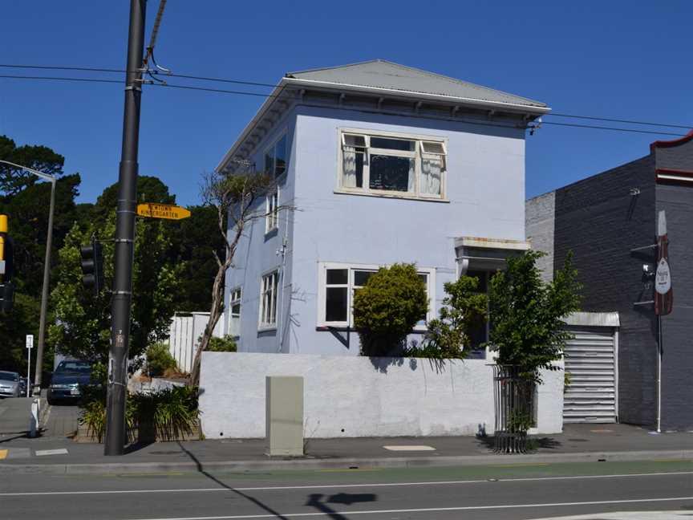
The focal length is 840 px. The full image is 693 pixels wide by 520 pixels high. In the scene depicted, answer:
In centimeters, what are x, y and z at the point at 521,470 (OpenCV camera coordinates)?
(317, 381, 1512)

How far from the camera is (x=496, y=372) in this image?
17734 mm

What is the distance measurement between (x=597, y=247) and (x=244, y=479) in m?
13.8

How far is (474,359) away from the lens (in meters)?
21.0

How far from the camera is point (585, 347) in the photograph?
73.1 feet

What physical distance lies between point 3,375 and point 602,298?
26.9 metres

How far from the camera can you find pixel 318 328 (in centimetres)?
2048

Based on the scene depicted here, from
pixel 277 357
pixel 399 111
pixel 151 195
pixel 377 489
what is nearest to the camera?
pixel 377 489

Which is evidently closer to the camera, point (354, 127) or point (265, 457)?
point (265, 457)

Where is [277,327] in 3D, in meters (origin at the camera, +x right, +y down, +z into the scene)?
(-1.77, 1.74, 21.52)

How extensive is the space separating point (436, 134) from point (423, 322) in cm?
504

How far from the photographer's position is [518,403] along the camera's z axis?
1703 cm

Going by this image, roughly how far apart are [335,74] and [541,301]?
8.64 meters

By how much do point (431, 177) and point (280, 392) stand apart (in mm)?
8267

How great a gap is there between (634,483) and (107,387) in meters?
9.31

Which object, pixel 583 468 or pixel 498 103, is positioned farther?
pixel 498 103

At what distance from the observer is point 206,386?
1798 centimetres

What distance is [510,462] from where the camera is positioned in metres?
16.2

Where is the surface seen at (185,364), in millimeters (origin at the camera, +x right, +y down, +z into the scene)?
(-6041, 3932, 31391)

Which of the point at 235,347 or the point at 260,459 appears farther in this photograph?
the point at 235,347

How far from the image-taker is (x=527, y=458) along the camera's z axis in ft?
53.9

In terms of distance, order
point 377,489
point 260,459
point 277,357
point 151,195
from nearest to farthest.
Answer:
point 377,489, point 260,459, point 277,357, point 151,195

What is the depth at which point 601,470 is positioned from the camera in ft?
49.1
